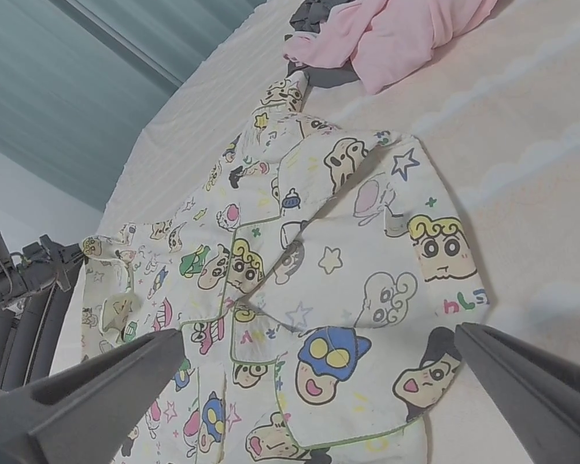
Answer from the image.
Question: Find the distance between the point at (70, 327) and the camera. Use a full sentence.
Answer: The distance between the lens and the point at (70, 327) is 80.9 cm.

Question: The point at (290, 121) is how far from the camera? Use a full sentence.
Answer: The point at (290, 121) lies at roughly 29.5 cm from the camera.

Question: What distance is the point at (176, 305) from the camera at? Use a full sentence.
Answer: The distance from the camera to the point at (176, 305) comes out to 35.5 cm.

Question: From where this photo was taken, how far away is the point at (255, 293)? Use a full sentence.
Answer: Along the camera's viewing axis, the point at (255, 293) is 27.4 cm out.

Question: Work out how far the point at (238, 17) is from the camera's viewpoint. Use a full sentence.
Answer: In this image, the depth of the point at (238, 17) is roughly 125.3 cm.

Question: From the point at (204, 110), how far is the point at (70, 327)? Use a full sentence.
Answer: A string stretched from the point at (204, 110) to the point at (70, 327) would measure 77.4 cm.

